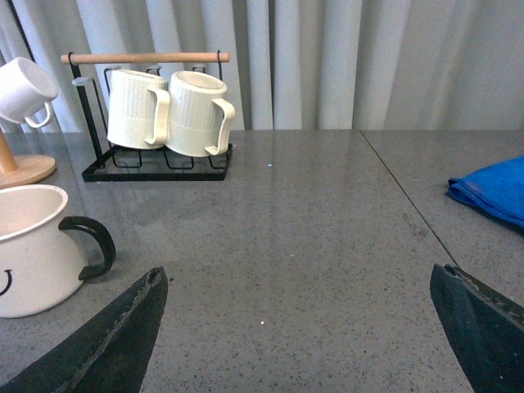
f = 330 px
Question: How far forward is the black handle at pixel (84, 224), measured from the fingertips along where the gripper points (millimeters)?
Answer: ~155 millimeters.

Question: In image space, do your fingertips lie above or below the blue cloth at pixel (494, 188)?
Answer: Below.

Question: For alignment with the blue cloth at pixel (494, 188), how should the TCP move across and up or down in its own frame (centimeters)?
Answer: Right: 29.9 centimeters, down: 13.2 centimeters.

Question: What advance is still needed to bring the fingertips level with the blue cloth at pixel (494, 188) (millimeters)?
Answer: ~306 millimeters.

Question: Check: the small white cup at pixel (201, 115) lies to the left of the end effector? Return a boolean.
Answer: True

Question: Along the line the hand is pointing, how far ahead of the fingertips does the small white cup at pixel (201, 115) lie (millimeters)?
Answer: ~356 millimeters.

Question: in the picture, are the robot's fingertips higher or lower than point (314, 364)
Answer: Higher.

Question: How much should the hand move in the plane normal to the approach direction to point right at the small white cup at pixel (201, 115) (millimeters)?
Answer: Left: 91 millimeters, down: 49 millimeters.

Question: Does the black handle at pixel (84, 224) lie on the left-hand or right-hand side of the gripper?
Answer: Left.

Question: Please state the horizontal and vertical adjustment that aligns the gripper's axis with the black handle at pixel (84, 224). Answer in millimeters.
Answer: Left: 161 millimeters, down: 88 millimeters.

